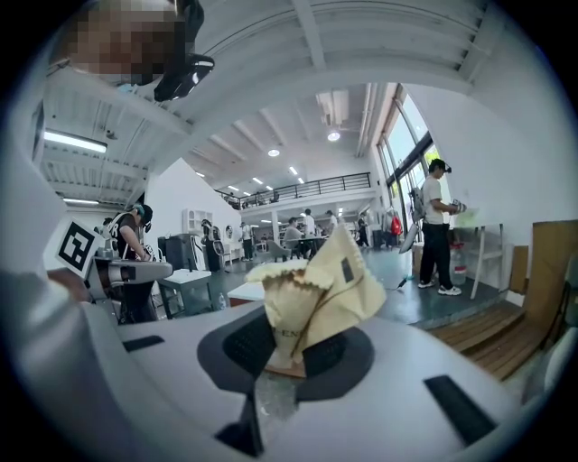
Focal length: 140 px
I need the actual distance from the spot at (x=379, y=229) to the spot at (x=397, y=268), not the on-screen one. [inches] Best guess: 150.0 in.
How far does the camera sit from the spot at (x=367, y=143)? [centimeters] Its depth is about 524.9 cm.
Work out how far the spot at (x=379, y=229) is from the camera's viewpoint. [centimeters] Roughly 553.2 cm from the viewpoint.
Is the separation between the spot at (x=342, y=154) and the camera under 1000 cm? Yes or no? yes
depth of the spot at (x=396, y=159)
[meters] 3.763 m, roughly.
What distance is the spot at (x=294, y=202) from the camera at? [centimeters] 709.3 cm from the camera.
